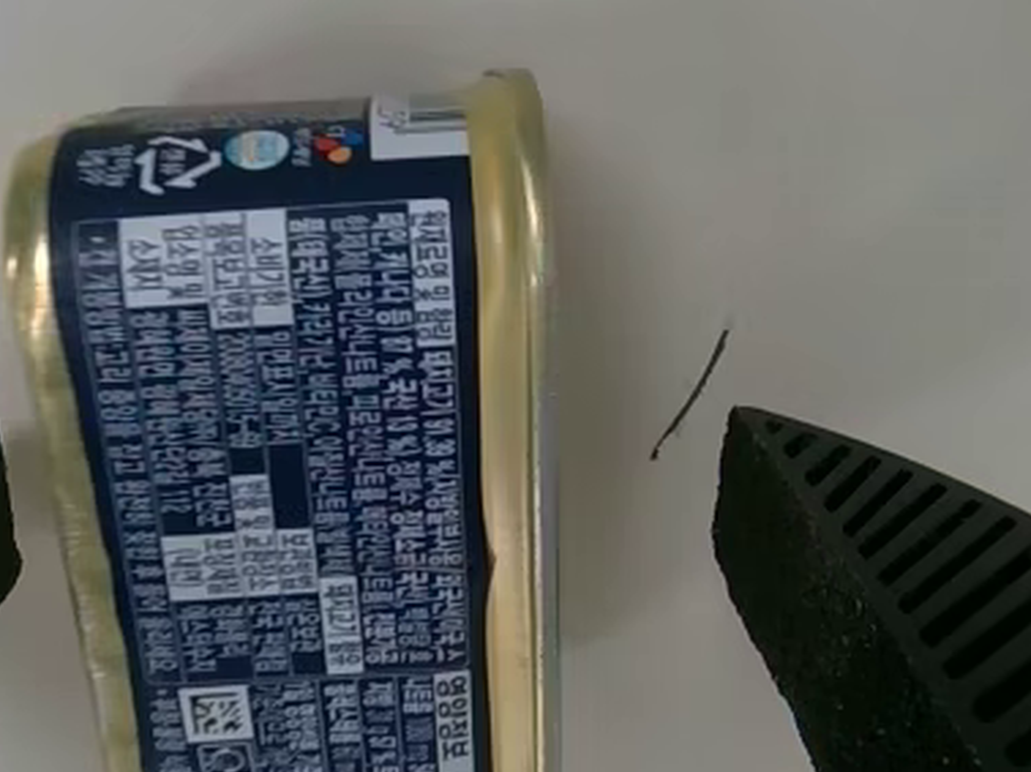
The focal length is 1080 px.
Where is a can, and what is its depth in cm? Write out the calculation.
Location: (279, 309)
Edge pixels: (54, 492), (550, 482)
Span in the image = sqrt((550 - 54)^2 + (492 - 482)^2) = 496 px
True span ≈ 4.9 cm
Distance from the camera = focal length * true span / span in the image = 1080 * 4.9 / 496 = 10.7 cm
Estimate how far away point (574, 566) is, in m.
0.172
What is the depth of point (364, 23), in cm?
13.8
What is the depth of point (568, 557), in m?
0.172
